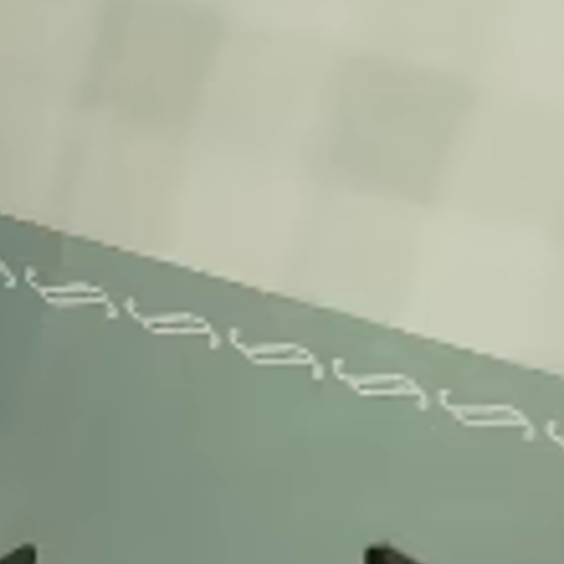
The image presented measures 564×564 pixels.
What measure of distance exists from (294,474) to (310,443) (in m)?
0.012

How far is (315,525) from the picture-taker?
0.393m

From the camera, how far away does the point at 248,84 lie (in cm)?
37.4

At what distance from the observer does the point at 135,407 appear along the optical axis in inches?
15.39

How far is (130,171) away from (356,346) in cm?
9.2

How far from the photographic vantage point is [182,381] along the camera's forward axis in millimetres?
389

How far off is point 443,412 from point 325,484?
46 millimetres

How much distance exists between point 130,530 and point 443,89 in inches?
7.01

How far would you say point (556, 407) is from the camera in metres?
0.383

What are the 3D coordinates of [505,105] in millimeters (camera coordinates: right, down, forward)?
(68, -54, 372)

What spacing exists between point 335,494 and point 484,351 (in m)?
0.068

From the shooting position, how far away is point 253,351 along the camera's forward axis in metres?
0.386

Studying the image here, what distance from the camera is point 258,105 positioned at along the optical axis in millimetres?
375

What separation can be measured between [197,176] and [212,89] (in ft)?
0.091

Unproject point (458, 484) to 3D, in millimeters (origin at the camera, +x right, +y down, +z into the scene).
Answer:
(58, 67, 388)

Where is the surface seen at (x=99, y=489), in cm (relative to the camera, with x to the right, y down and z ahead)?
(-6.2, 7.1, 39.6)

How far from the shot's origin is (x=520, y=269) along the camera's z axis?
1.242 ft

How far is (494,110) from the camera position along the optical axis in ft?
1.222
